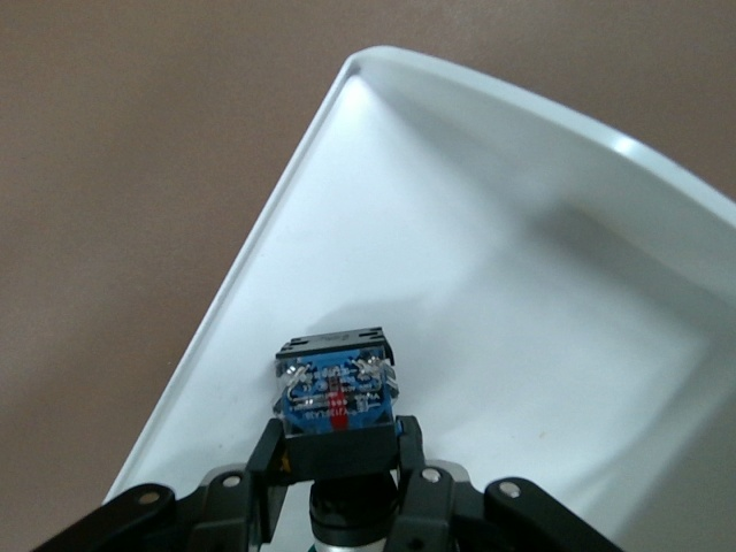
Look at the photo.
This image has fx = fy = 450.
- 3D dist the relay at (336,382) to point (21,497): 9.5in
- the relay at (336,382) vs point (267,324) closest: the relay at (336,382)
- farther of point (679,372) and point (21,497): point (21,497)
